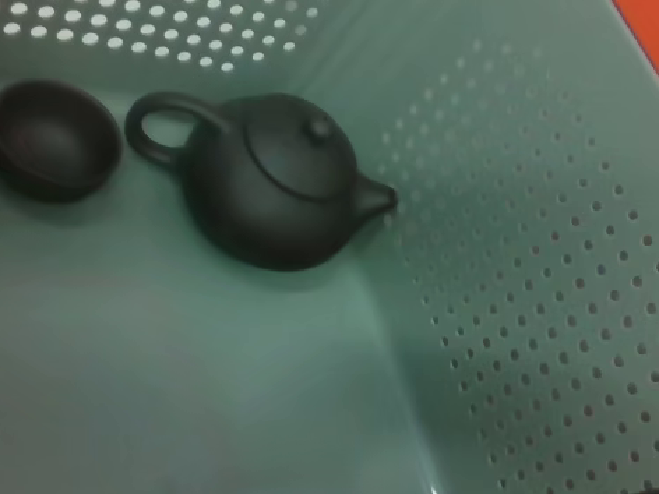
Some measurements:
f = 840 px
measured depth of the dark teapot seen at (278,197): 0.34 m
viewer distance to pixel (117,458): 0.29 m
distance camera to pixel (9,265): 0.31 m
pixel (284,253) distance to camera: 0.35 m
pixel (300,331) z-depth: 0.37 m
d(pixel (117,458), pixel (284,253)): 0.11 m
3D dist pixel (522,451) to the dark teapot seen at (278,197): 0.14 m
